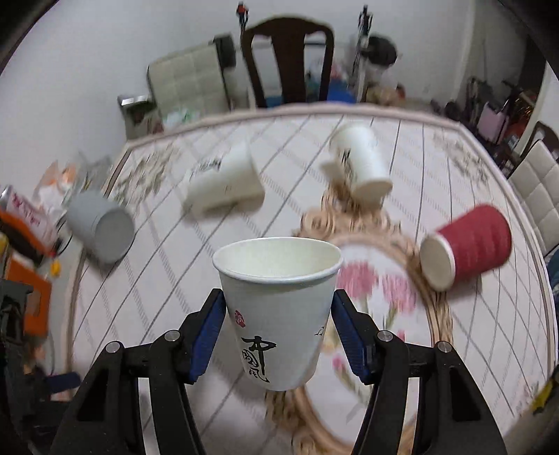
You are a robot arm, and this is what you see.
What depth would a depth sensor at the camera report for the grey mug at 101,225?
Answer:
190 mm
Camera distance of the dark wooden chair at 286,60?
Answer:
708 mm
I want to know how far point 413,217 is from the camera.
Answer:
238 mm
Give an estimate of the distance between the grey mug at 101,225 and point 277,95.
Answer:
2132 mm
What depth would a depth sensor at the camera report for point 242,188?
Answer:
228 mm
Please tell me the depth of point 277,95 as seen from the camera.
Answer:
1794 mm
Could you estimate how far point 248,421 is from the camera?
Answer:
143 mm
